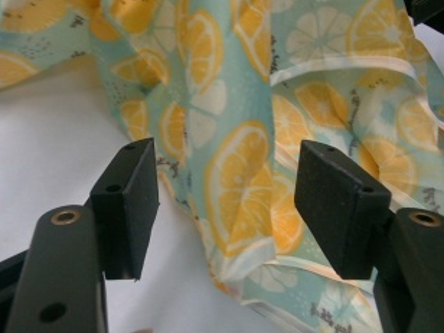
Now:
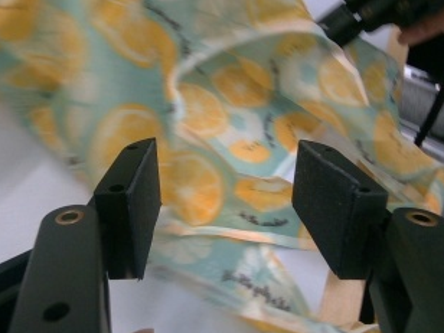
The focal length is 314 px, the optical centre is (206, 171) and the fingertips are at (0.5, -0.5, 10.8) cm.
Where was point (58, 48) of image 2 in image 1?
[164, 43]
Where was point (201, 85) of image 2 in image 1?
[288, 100]
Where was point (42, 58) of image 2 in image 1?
[150, 52]
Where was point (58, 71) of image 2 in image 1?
[160, 67]
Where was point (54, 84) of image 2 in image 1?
[155, 80]
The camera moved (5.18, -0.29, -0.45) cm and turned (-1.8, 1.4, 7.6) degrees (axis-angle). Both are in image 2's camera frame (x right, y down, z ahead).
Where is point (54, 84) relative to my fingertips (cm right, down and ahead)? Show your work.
In image 1: (155, 80)
Lens distortion: small
Without the rotation = (155, 80) rotated by (1.8, -1.4, -7.6) degrees = (134, 77)
Disparity in x = 134 - 54 = 80 px
Pixels from centre = 134 - 206 = -72 px
Depth = (focal length · move right - pixels from centre · move ahead) / disparity = (314 · 5.18 - (-72) · (-0.45)) / 80 = (1626.52 - 32.4) / 80 = 1594.12 / 80 = 19.9 cm
Right of the camera = (x - centre x) · depth / focal length = (54 - 206) · 19.9 / 314 = -9.6 cm
Down from the camera = (y - centre y) · depth / focal length = (84 - 171) · 19.9 / 314 = -5.5 cm
From the fingertips = (right, down, depth) - fingertips = (-9.6, -5.5, 19.9) - (0.5, -0.5, 10.8) = (-10.1, -5.0, 9.1) cm
Would closing now pinch that exact spot? no
